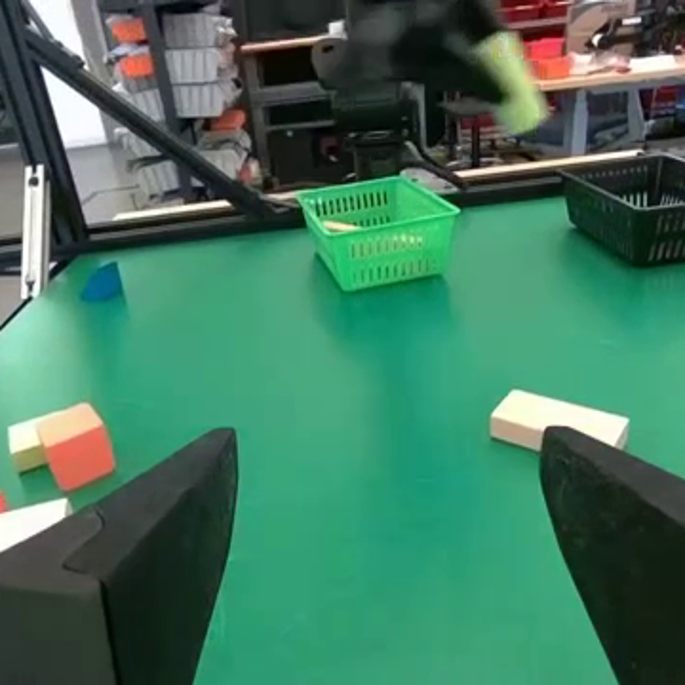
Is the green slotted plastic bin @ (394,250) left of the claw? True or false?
false
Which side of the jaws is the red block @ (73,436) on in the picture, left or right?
left
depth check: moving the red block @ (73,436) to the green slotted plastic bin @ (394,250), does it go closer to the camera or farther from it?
farther
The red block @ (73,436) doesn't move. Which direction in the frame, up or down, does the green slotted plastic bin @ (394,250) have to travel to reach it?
down
